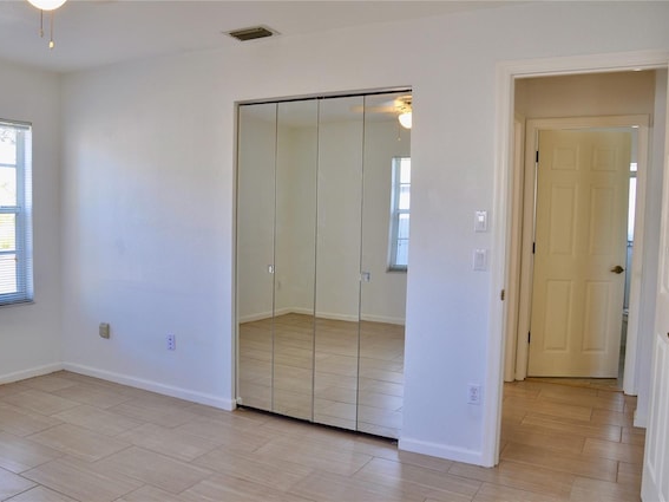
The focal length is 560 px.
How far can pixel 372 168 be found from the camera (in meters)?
3.32

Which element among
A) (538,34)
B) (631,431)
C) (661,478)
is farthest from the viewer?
(631,431)

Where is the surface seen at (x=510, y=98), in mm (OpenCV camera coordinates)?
(922, -798, 2937)

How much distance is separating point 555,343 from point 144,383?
3.35 meters

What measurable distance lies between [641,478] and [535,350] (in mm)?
1855

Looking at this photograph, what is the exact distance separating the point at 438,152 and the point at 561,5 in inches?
36.2

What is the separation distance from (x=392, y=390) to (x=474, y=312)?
740 mm

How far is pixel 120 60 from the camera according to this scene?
4128 millimetres

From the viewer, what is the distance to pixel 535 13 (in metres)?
2.83

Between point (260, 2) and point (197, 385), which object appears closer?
point (260, 2)

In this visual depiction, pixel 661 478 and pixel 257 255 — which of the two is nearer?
pixel 661 478

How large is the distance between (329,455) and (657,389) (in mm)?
1678

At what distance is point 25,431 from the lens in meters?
3.38

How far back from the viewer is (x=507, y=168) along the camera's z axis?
2943 millimetres

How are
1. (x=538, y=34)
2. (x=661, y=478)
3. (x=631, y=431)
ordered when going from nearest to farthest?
(x=661, y=478) < (x=538, y=34) < (x=631, y=431)

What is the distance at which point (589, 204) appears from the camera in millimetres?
4640

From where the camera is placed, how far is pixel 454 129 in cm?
303

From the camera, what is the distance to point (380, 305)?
3.36m

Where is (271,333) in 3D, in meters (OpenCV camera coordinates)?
(-0.42, 0.56, 3.77)

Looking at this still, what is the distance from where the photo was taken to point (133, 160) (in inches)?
165

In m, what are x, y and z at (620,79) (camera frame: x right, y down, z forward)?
(2.14, -1.28, 4.21)

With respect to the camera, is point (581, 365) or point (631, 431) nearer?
point (631, 431)

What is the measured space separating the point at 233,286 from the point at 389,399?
50.6 inches
